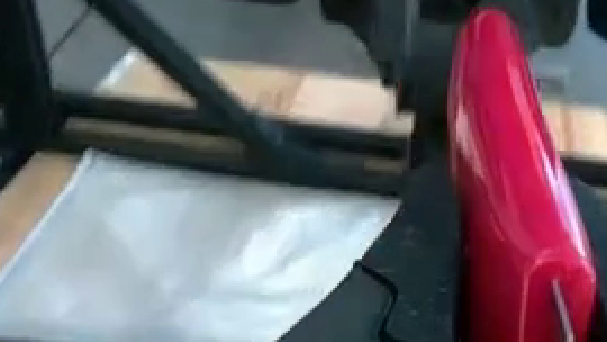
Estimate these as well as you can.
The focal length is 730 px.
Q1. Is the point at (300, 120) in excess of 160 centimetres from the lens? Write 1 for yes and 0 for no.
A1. 0

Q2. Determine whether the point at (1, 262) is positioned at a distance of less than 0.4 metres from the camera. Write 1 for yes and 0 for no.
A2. 0

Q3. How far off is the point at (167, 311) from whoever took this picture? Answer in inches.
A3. About 21.5 inches.

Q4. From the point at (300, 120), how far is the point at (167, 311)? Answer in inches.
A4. It's about 9.4 inches.

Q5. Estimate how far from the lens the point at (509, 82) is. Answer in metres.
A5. Roughly 0.098 metres.

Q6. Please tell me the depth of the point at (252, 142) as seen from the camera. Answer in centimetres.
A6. It's about 62.9 centimetres away.

